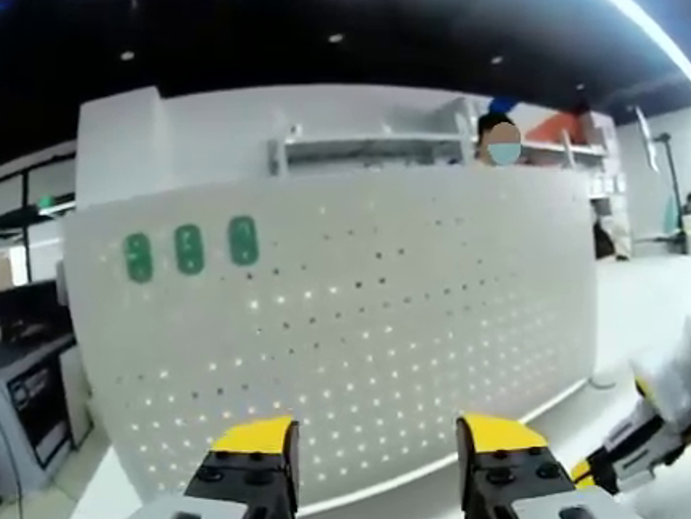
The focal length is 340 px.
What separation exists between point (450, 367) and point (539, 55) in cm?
349.9

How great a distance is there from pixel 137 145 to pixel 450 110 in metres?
2.737

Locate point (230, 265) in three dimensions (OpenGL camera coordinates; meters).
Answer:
(-0.105, -0.006, -0.300)

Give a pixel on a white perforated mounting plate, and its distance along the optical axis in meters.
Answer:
[351, 336], 0.334 meters

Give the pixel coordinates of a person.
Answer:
(500, 145)

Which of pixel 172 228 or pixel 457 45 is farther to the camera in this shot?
pixel 457 45

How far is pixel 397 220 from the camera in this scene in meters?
0.349

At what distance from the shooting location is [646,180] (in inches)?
138.88

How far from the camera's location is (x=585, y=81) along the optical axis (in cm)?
290.1

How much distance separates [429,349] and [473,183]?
0.659ft

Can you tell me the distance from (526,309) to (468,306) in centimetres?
10.4

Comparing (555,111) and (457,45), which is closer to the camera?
(457,45)

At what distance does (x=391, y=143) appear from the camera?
257.7 cm

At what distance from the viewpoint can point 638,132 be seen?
3.534m

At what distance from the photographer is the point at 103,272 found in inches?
10.30

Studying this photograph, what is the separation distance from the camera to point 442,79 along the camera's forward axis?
115.48 inches

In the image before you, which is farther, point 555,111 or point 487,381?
point 555,111

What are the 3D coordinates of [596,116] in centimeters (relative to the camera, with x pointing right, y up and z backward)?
(363.6, 213.0, -366.9)

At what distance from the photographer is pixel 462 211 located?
1.227 feet
